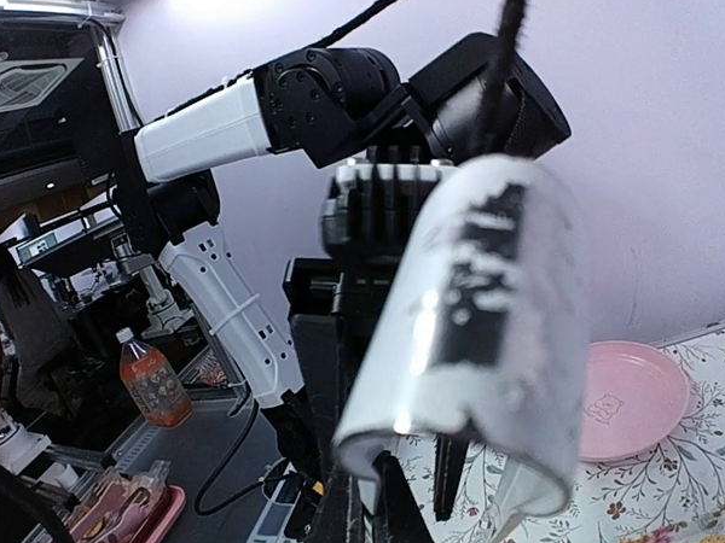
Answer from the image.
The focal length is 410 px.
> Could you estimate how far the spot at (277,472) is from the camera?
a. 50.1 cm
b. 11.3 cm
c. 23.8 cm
a
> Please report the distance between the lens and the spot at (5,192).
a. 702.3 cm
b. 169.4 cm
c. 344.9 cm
c
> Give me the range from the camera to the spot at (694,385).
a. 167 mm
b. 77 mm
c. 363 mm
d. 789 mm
c
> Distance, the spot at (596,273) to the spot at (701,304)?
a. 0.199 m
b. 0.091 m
a
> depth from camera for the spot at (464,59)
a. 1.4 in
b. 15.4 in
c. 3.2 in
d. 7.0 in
d
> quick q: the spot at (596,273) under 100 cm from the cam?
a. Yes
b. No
a
